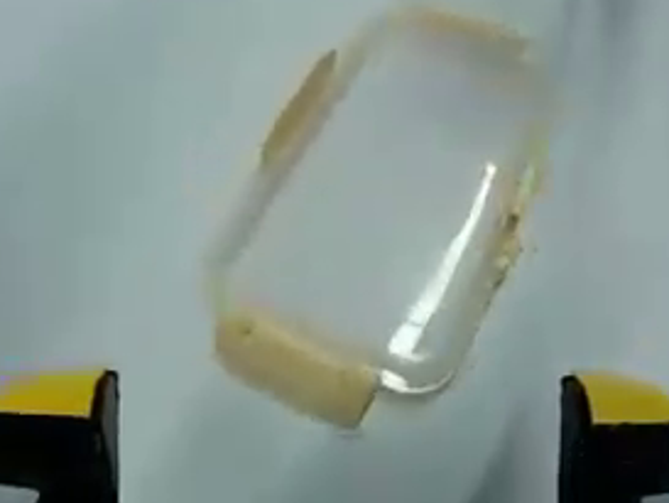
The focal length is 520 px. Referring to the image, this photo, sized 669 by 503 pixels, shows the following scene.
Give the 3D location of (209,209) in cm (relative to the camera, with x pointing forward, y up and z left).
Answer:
(22.4, 1.7, 5.5)

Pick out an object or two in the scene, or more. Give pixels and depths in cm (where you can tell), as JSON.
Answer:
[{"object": "white worktop", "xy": [60, 96], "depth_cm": 26.2}, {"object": "clear container", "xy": [390, 207]}]

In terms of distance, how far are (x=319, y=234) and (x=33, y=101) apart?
0.642ft

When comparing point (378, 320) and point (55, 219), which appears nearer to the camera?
point (378, 320)

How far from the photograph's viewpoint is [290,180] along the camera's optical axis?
227 mm

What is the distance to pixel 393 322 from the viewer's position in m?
0.20

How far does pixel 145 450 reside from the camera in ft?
0.61

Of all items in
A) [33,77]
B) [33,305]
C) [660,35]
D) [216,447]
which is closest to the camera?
[216,447]

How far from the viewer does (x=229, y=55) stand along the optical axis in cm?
26.1

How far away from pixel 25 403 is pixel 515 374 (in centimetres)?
16.1

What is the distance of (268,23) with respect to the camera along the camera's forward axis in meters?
0.27

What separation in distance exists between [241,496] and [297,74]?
0.647 feet

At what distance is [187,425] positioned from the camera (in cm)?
18.8

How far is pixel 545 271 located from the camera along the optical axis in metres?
0.20

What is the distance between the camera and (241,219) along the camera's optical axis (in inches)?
8.70

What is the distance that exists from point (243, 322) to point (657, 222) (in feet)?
0.60

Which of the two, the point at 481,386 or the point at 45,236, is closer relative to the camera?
the point at 481,386

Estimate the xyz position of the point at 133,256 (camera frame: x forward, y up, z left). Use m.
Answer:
(0.218, -0.005, 0.088)
